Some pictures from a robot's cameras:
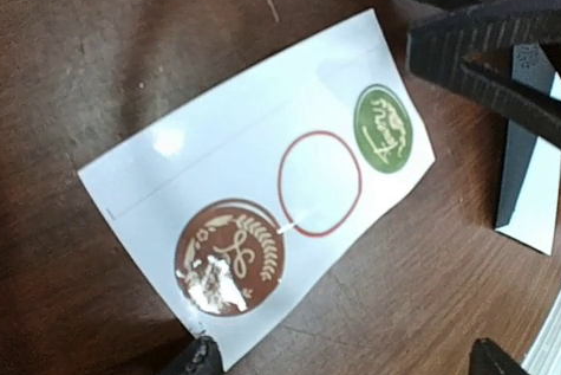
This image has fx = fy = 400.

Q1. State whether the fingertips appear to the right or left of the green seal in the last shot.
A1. left

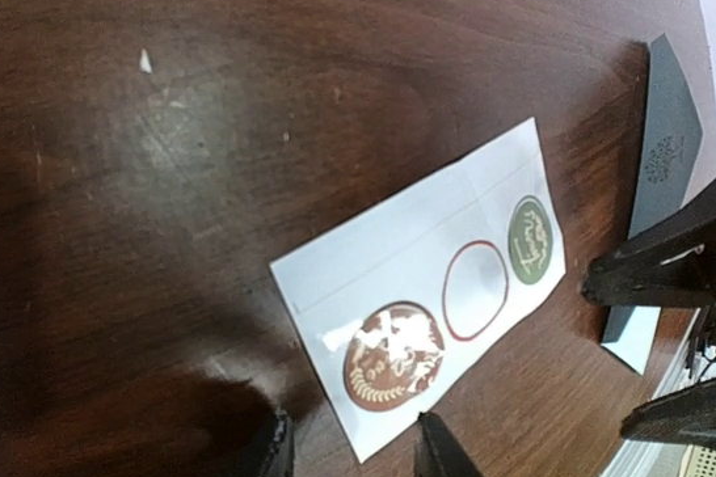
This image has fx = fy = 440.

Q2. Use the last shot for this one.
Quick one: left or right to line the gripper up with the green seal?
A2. right

